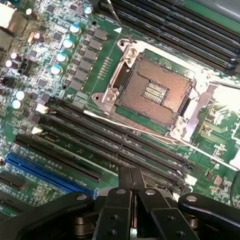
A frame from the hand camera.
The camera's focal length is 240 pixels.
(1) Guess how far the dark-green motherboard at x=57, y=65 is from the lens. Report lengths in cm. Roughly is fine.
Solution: 22 cm
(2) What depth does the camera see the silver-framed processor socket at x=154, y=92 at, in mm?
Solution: 227 mm
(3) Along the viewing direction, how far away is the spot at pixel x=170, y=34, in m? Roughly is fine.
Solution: 0.22 m
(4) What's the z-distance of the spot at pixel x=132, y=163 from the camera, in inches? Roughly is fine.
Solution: 9 in
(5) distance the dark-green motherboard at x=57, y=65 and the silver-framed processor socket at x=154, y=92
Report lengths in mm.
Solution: 93 mm
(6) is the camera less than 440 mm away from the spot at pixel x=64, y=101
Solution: yes
